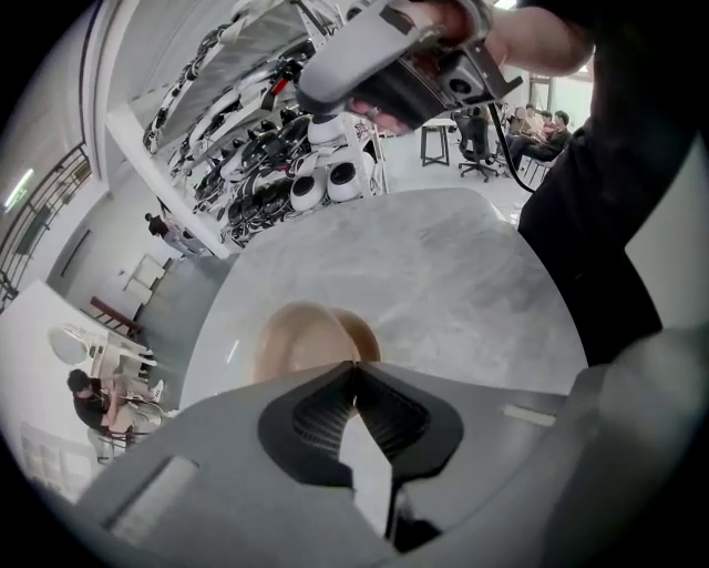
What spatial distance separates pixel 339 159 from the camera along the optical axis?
762 millimetres

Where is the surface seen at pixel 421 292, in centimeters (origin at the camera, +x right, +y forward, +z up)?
(9.4, 22.1, -1.7)

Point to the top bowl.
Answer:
[300,338]

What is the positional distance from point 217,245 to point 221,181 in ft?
3.395

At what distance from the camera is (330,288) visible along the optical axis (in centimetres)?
26.9

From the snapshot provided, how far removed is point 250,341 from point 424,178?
9.732 feet

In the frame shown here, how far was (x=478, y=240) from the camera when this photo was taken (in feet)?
0.784

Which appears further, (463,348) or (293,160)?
(293,160)

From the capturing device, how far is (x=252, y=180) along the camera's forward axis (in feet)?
3.140

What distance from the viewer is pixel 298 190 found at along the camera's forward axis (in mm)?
1114

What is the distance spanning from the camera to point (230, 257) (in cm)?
208.0

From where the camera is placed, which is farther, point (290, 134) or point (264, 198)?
point (264, 198)

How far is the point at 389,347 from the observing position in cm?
19.3

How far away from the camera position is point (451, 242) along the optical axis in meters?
0.252

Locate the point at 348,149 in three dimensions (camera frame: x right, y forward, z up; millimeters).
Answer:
(-24, 726, 668)

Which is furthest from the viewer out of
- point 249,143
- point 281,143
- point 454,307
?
point 249,143

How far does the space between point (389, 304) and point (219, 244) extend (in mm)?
2487

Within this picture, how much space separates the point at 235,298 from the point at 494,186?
10.080 ft
